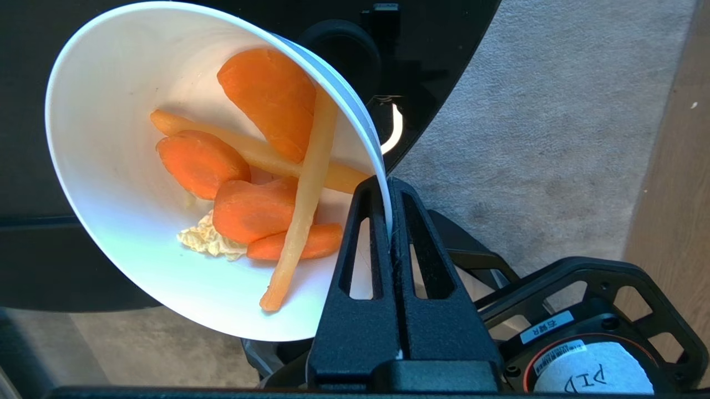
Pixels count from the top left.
more distant of the surface at (486, 110) / the surface at (66, 216) - the surface at (486, 110)
the surface at (24, 336) camera distance - 106cm
estimated depth of the surface at (531, 68) - 64cm
proximity winner the surface at (522, 230) vs the surface at (154, 363) - the surface at (522, 230)
